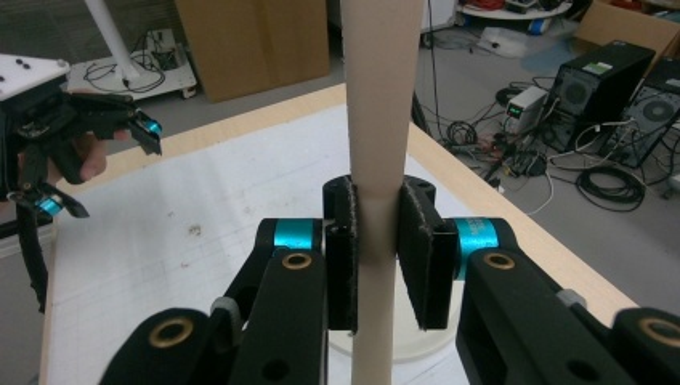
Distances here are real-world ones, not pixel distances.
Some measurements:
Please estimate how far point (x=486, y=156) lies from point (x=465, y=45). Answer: Approximately 1.23 m
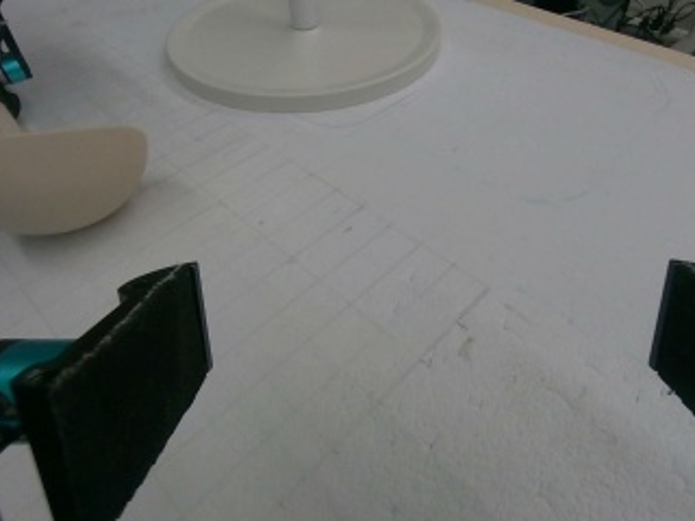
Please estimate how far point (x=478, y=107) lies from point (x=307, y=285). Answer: Approximately 0.17 m
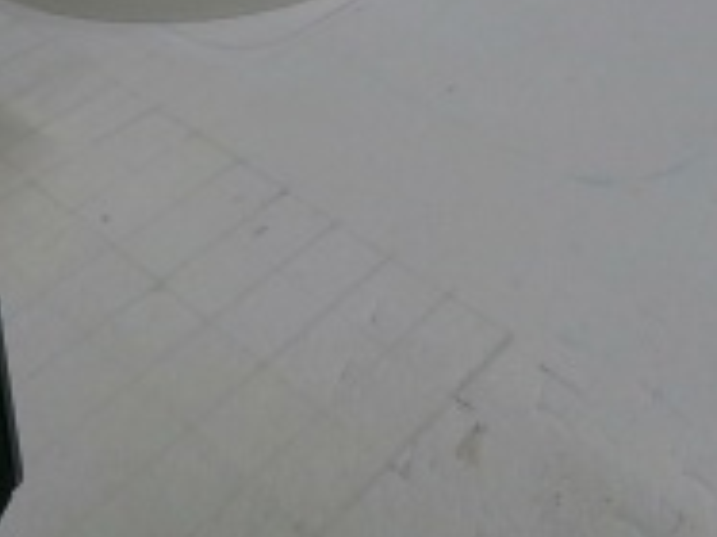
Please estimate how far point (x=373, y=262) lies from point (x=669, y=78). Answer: Approximately 0.13 m
